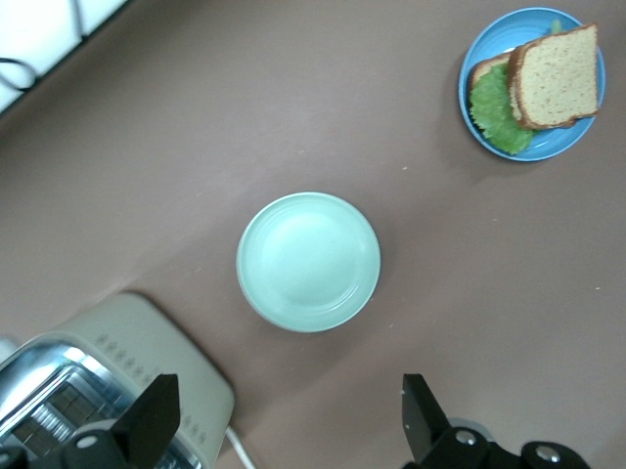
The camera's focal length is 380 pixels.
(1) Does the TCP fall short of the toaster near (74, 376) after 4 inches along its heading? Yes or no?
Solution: Yes
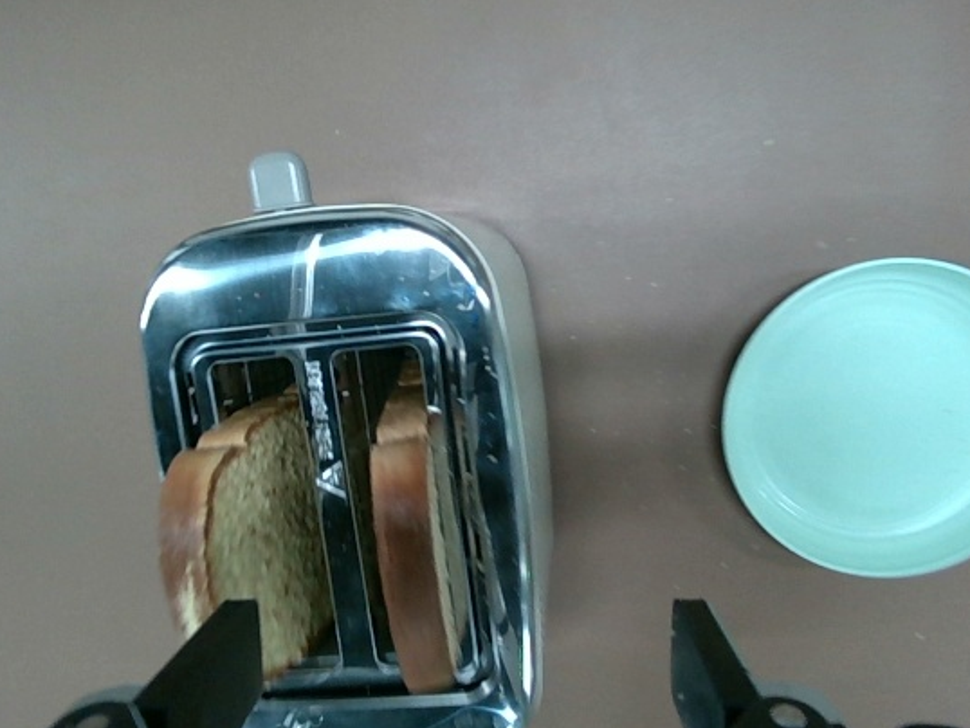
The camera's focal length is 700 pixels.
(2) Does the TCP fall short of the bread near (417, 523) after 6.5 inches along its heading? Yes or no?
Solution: No
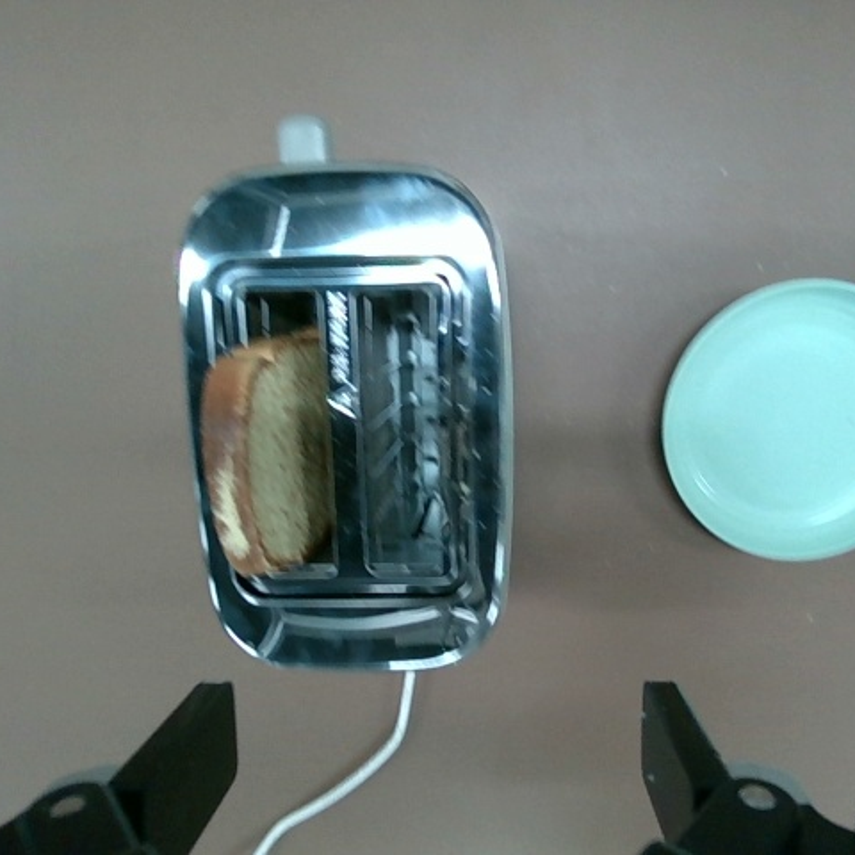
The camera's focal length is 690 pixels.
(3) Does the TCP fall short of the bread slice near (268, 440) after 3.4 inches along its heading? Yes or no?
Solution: Yes
